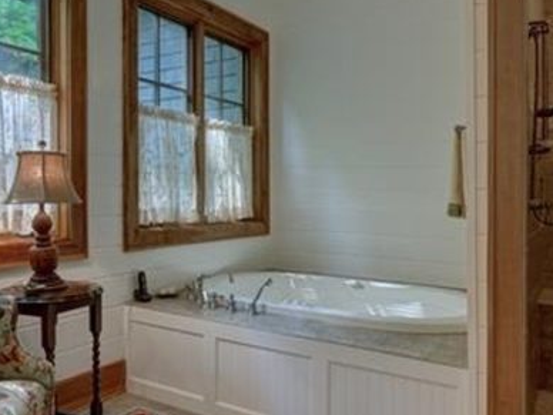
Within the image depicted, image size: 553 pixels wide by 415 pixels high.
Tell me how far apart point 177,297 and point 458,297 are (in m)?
1.70

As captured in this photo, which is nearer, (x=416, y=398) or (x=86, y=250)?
(x=416, y=398)

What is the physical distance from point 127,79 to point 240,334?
1.56m

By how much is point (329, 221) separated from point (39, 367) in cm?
280

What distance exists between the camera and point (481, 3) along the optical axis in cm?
201

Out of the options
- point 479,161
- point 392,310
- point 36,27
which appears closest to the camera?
point 479,161

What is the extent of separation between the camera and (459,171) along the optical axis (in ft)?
9.90

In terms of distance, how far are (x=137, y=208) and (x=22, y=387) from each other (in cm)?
155

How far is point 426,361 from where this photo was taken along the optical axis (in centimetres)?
219

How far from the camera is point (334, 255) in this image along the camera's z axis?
14.1ft

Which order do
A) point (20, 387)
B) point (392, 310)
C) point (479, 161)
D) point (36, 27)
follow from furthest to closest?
point (392, 310) → point (36, 27) → point (479, 161) → point (20, 387)

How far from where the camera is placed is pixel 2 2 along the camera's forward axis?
8.41 ft

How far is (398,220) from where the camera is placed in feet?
13.2

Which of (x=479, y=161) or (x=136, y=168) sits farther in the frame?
(x=136, y=168)

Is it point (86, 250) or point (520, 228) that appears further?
point (86, 250)

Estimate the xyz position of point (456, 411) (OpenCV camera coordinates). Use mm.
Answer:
(650, 749, 2118)

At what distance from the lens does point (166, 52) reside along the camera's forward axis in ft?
11.8

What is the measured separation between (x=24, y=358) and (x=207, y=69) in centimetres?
267

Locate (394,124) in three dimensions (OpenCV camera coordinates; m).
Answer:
(0.81, -0.58, 4.04)

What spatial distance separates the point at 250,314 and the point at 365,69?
7.10 ft

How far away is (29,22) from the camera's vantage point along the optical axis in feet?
8.84

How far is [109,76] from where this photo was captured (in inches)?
117

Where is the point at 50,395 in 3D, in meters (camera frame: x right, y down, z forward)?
(-0.78, 0.65, 1.84)
